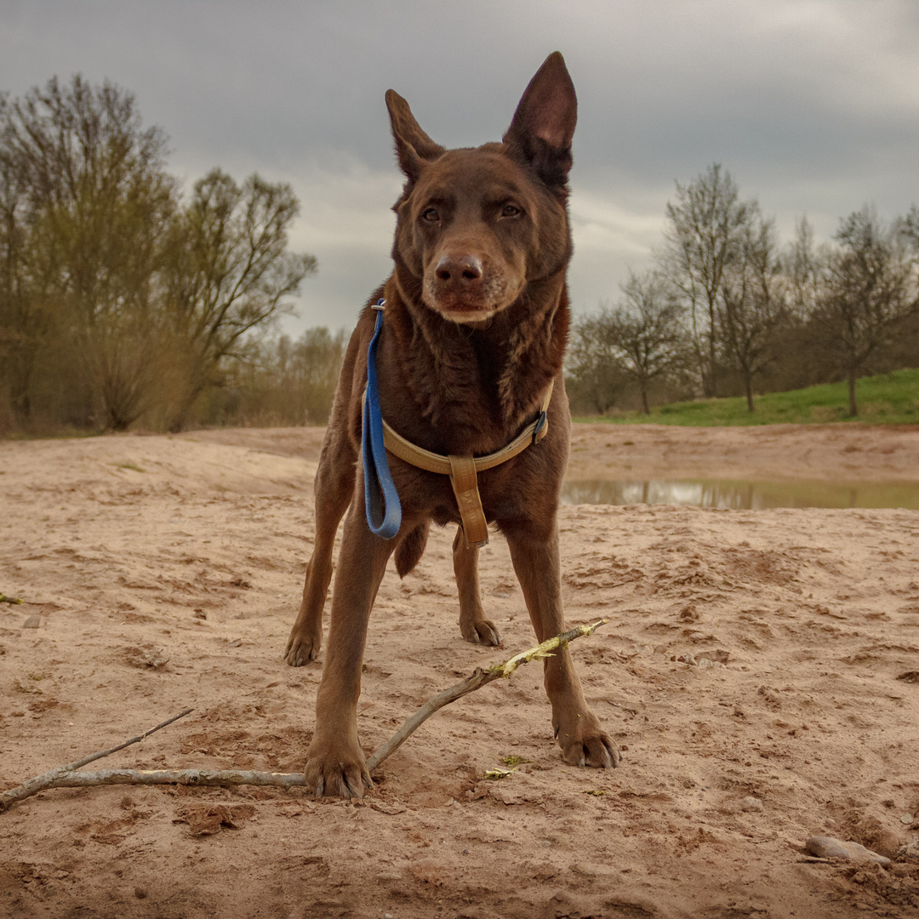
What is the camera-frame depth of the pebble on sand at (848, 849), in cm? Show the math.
Edge pixels: (805, 845), (890, 859)
Physical size across the view ≈ 23.6 cm
Size in pixels = sqrt((890 - 805)^2 + (859 - 845)^2) = 86 px
Focal length ≈ 770 px
Depth = focal length * physical size / size in pixels = 770 * 23.6 / 86 = 211.3 cm
